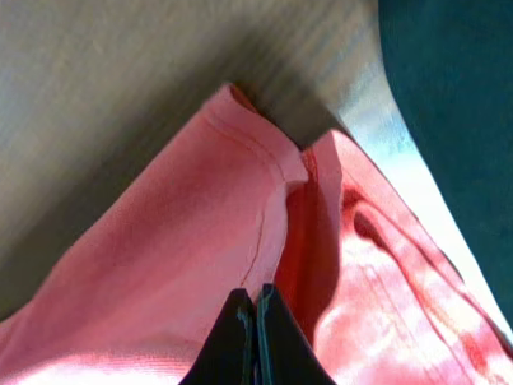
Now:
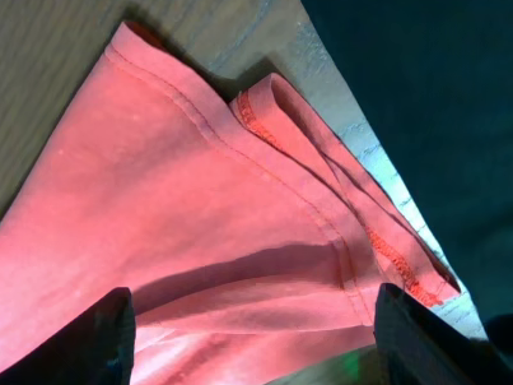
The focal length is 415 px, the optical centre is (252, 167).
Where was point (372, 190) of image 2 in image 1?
[443, 268]
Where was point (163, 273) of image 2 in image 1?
hidden
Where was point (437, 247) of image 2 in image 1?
[506, 329]
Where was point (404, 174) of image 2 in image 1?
[478, 256]
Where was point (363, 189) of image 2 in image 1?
[435, 266]
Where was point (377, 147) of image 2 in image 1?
[453, 228]
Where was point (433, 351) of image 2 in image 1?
on the gripper
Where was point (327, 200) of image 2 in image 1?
[399, 273]
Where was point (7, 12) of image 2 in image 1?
[120, 79]
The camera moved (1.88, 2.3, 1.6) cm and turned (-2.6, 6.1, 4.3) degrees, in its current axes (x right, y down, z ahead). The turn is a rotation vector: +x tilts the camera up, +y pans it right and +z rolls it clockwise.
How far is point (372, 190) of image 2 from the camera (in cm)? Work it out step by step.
Same point in image 1: (443, 268)
Lens distortion: small
Corrected for the turn = (443, 268) rotated by (2.6, -6.1, -4.3) degrees = (396, 232)
Parallax in y = 232 - 190 = 42 px
Pixels from centre = 232 - 167 = 65 px
Depth = (focal length × move down - pixels from centre × move ahead) / parallax = (415 × 2.3 - 65 × 1.6) / 42 = (954.5 - 104) / 42 = 850.5 / 42 = 20.2 cm
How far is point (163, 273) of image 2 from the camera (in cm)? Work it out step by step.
Same point in image 1: hidden, so can't triangulate
Depth by eye ≈ 23.6 cm
